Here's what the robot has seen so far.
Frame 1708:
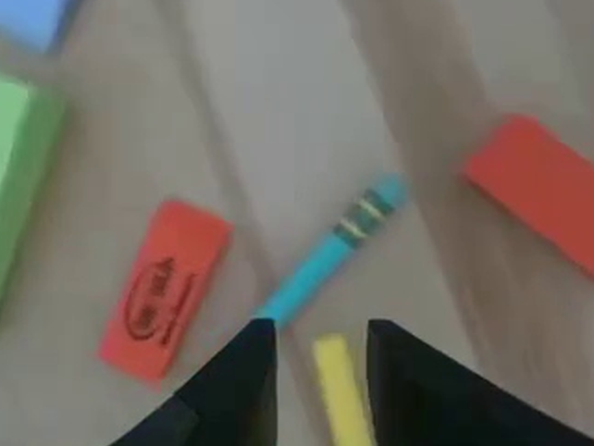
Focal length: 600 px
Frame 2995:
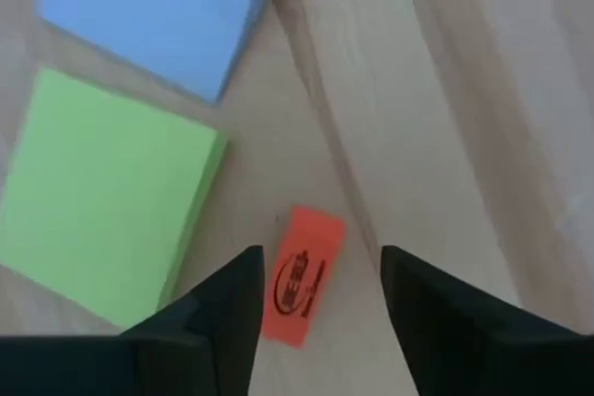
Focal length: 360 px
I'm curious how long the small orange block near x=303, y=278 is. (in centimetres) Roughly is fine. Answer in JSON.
{"value_cm": 5}

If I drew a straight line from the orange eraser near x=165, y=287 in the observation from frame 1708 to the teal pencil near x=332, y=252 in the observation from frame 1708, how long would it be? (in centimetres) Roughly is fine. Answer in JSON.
{"value_cm": 5}

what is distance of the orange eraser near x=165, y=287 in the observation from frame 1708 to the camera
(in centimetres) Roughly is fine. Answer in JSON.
{"value_cm": 16}

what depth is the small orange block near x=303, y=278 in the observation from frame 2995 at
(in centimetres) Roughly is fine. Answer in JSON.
{"value_cm": 13}

